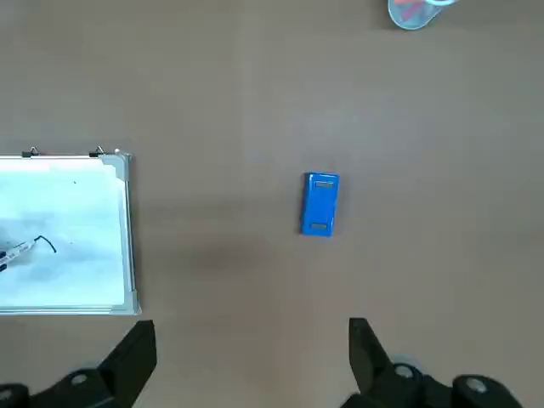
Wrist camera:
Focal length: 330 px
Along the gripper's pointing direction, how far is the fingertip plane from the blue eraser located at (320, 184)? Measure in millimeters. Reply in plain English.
Depth-wise, along the approach, the blue eraser located at (320, 184) lies in front of the fingers by 409 mm.
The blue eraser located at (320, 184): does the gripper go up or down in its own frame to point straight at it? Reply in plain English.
For pointing at the blue eraser located at (320, 184), the required vertical shift in the end effector's frame is up.
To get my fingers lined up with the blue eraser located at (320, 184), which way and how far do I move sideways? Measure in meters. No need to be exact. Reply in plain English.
The sideways correction needed to align the end effector with the blue eraser located at (320, 184) is 0.09 m right.
